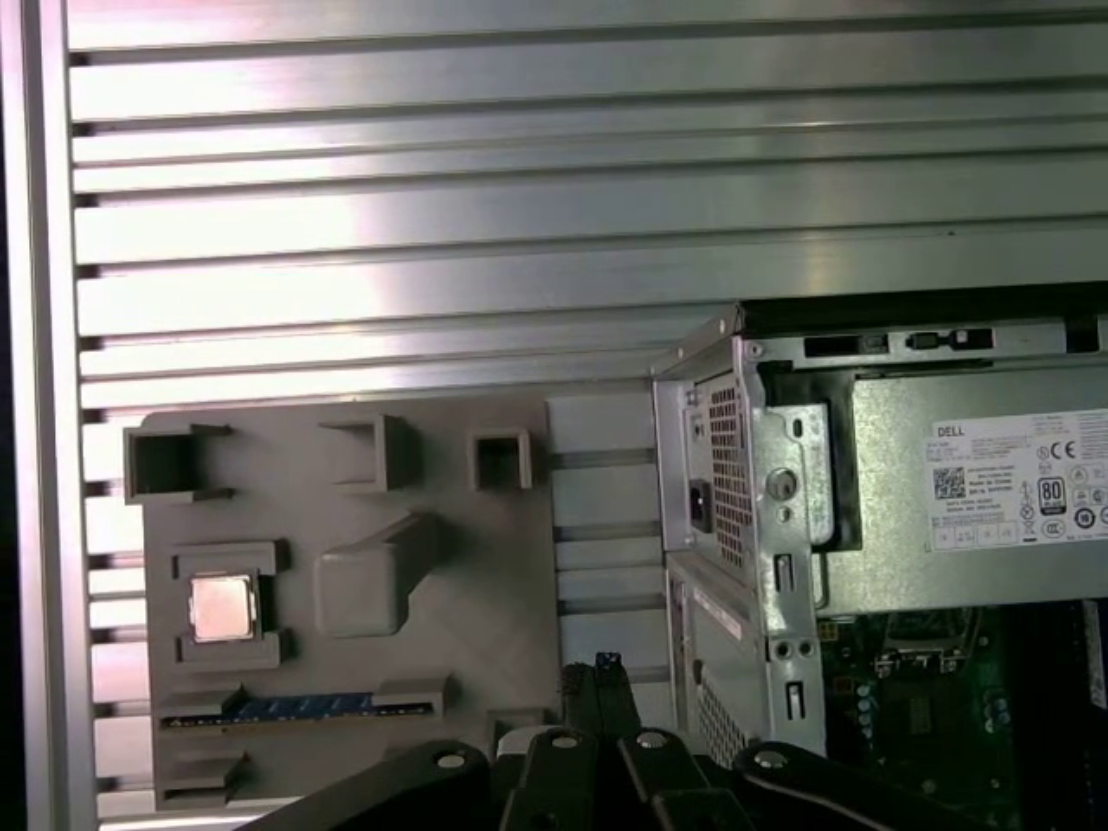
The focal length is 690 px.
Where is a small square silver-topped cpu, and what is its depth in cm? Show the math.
Position in the image: (220, 598)
Edges: (189, 608), (257, 608)
Apparent size = 257 - 189 = 68 px
Physical size ~ 3.4 cm
Depth = focal length * physical size / apparent size = 690 * 3.4 / 68 = 34.5 cm
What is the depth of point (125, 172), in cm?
37.9
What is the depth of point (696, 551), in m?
0.348
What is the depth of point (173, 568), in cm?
35.4
